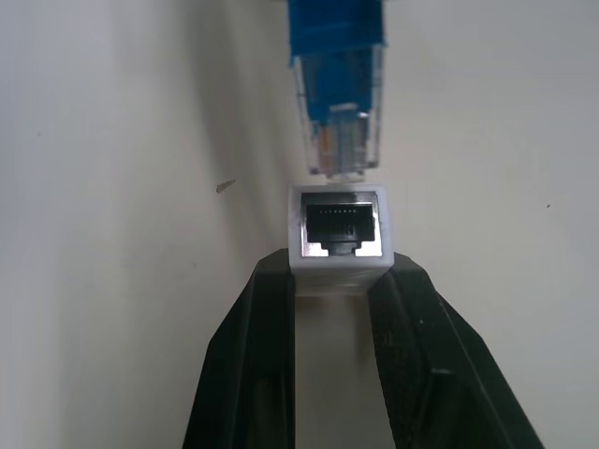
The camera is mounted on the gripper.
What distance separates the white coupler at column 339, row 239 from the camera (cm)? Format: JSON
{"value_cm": 7.9}
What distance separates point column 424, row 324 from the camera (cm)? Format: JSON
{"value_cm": 6.7}
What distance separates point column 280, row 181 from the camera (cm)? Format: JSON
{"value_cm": 12.7}
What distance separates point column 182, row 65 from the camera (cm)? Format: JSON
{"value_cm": 14.9}
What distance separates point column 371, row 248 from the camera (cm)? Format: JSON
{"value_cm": 7.8}
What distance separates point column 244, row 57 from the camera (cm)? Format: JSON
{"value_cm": 14.8}
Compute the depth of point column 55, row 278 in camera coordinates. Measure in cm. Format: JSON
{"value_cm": 12.1}
